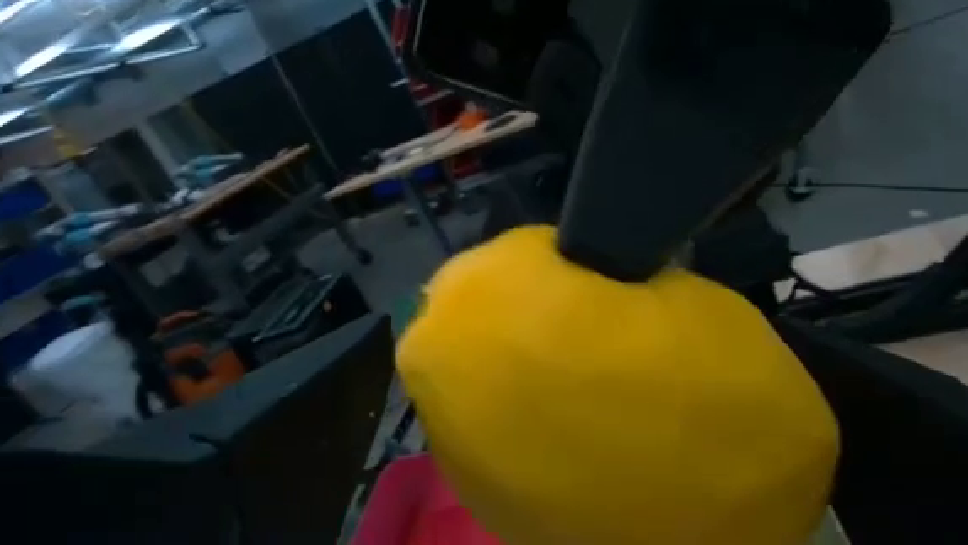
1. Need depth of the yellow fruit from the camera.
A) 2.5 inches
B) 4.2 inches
A
